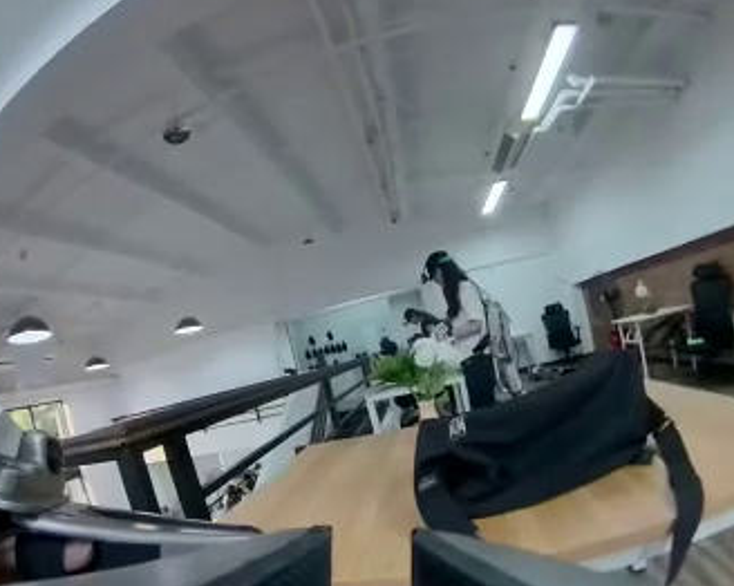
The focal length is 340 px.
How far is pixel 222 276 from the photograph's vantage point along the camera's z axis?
604.1 cm

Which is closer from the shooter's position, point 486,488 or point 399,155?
point 486,488

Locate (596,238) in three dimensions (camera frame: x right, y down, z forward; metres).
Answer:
(3.219, -0.896, 4.362)

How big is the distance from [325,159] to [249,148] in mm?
984

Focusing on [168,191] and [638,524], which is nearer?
[638,524]

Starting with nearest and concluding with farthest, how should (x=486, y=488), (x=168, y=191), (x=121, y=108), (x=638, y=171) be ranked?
(x=486, y=488) → (x=121, y=108) → (x=638, y=171) → (x=168, y=191)

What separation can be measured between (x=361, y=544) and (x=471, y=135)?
4649mm

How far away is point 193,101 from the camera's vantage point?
284.4 centimetres

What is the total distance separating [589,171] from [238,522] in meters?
5.36

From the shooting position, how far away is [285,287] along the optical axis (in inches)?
236.76

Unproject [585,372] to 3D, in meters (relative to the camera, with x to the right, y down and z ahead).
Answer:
(0.367, 0.119, 0.499)

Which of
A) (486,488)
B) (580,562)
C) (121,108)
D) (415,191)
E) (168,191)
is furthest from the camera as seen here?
(415,191)

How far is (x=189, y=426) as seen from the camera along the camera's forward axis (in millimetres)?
768

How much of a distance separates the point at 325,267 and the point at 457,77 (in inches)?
148.39

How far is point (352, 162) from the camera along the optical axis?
4.47 metres

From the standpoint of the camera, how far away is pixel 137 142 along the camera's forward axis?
3059 mm

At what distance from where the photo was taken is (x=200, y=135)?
331.5 cm

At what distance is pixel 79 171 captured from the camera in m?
3.01

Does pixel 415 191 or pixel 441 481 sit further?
pixel 415 191

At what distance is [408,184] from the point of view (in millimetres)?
5296

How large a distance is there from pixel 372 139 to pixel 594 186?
299.9 cm

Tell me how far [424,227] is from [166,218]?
4.22m

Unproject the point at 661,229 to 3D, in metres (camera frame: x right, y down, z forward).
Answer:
(3.166, -0.848, 3.076)
